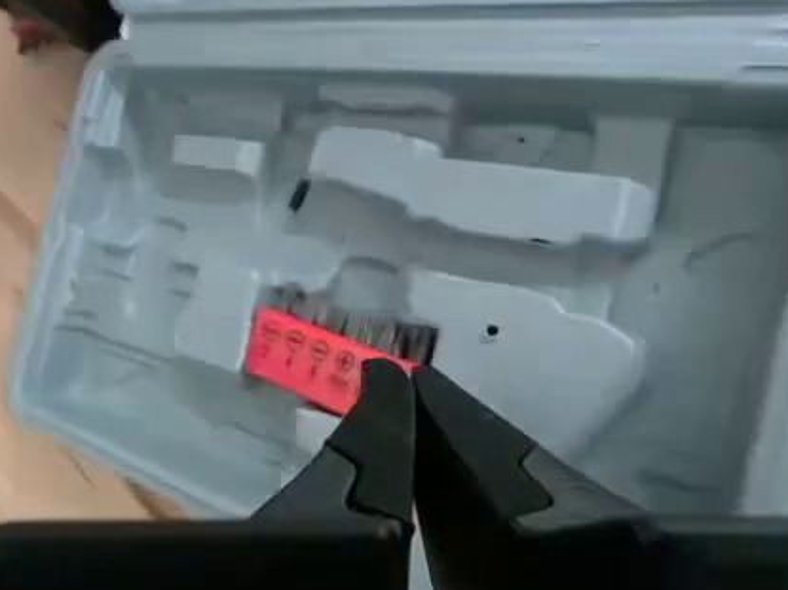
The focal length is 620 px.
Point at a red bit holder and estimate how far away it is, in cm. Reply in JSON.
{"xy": [308, 359], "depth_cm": 15.6}
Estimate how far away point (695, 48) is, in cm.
11.6
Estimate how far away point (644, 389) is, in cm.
12.2
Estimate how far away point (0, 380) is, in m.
0.233
